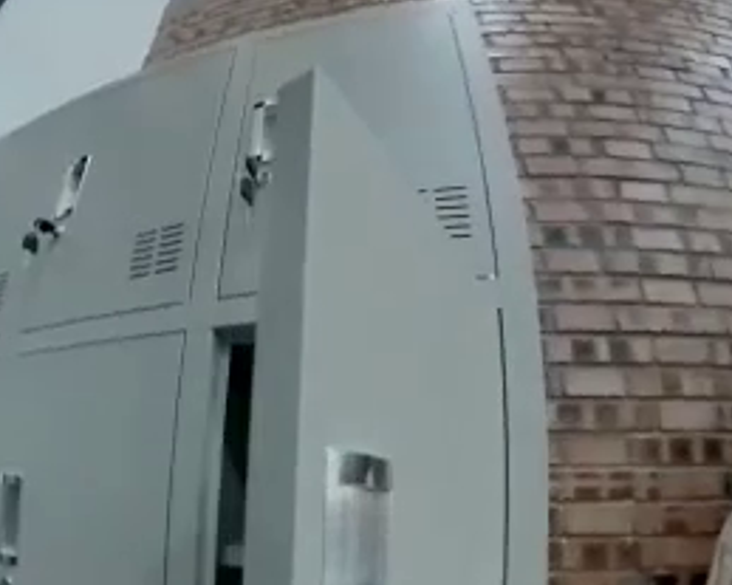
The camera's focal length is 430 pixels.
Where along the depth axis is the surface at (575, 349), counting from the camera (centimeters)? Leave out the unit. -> 75.9
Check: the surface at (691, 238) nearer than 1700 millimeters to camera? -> yes
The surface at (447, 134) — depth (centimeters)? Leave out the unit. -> 46.6
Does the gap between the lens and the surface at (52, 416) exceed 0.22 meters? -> yes
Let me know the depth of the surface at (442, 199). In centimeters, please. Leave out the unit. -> 42.8
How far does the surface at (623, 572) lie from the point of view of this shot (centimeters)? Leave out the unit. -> 56.1
